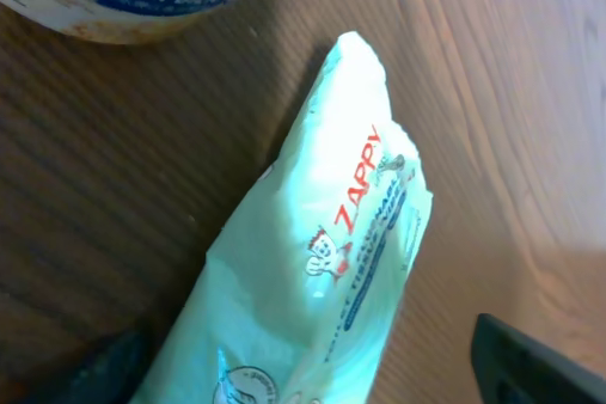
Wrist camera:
Give me the in-plane correction for aiming the gripper at the mint-green wipes pack at (324,263). In meters, please.
Answer: 0.007 meters right; 0.018 meters up.
Along the viewing direction, how far away is the mint-green wipes pack at (324,263)?
Options: 0.100 meters | 0.022 meters | 0.047 meters
Answer: 0.100 meters
